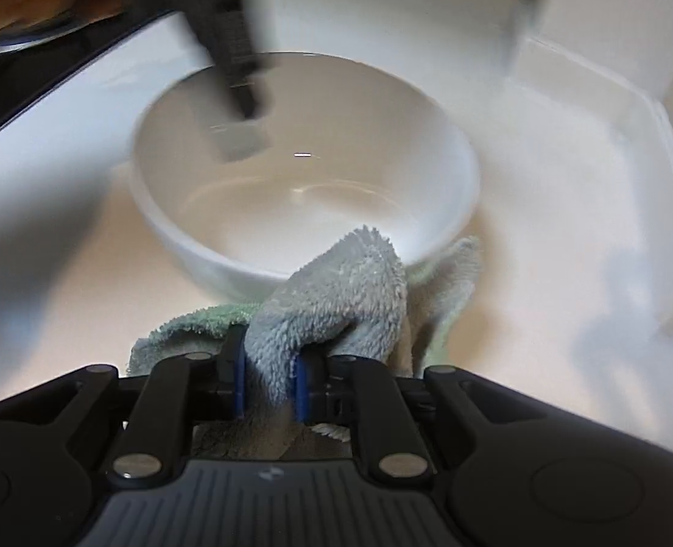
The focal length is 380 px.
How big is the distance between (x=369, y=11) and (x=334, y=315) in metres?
0.440

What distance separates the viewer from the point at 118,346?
142mm

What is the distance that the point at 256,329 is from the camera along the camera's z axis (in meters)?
0.108

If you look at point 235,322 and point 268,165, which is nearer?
point 235,322

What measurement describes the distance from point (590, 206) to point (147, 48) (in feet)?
1.323

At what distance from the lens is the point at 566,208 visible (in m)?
0.242

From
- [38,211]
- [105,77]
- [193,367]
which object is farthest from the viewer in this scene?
[105,77]

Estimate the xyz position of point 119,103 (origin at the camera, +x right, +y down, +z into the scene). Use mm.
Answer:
(-155, -123, 228)

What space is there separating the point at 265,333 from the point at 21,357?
0.396 ft

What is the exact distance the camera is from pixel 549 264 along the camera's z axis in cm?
20.8

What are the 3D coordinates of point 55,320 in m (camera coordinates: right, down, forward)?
(-0.125, 0.024, 0.140)

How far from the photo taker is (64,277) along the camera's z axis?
0.501 feet

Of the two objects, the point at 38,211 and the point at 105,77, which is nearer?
the point at 38,211

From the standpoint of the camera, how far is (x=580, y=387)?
0.167 m

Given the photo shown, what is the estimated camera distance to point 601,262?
21.9 cm

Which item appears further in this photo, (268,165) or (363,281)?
(268,165)

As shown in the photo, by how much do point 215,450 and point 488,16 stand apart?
58.7cm

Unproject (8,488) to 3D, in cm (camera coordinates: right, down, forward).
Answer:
(-4.7, 3.5, 3.6)

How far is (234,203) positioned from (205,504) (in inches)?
6.43

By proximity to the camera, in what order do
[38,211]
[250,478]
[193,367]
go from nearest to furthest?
[250,478]
[193,367]
[38,211]

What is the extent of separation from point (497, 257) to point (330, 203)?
0.098 m

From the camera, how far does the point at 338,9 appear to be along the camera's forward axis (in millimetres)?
383

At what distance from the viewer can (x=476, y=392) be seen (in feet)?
0.282
